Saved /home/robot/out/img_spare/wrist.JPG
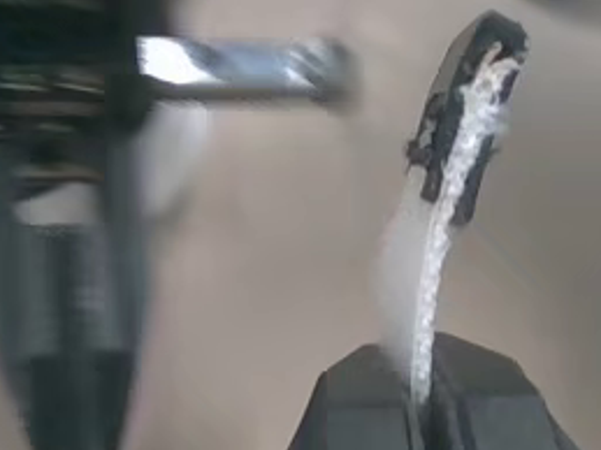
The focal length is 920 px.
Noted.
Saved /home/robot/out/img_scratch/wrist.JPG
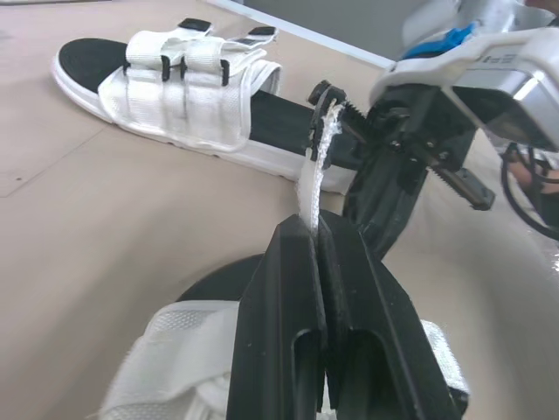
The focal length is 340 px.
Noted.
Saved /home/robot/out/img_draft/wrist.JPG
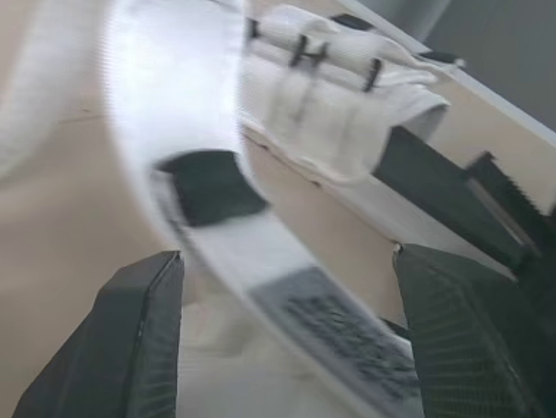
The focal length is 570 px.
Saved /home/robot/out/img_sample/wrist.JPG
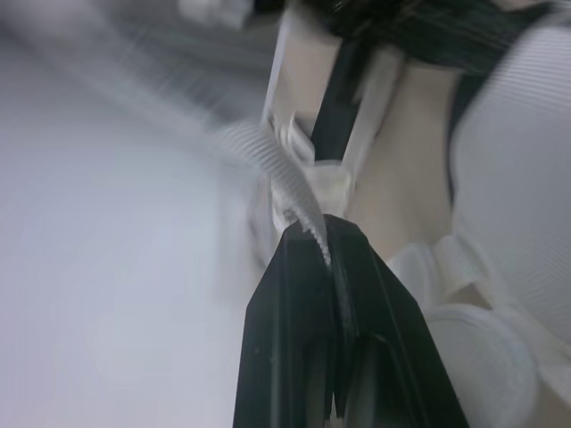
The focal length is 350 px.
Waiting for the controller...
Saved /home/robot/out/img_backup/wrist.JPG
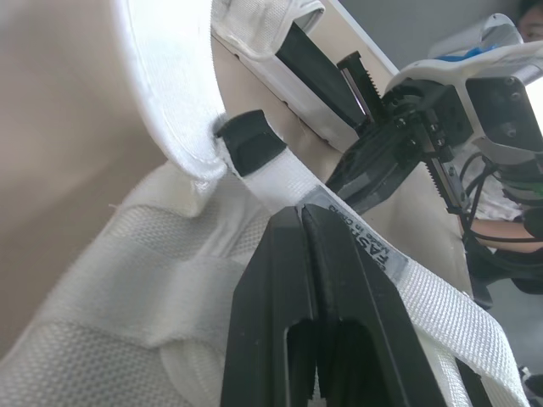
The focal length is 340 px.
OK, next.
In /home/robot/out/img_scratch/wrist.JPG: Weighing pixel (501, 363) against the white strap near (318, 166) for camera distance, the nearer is the white strap near (318, 166).
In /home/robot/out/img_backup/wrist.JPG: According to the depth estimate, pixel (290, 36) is 266 mm from the camera.
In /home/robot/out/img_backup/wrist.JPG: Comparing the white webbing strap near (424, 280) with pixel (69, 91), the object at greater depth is pixel (69, 91).
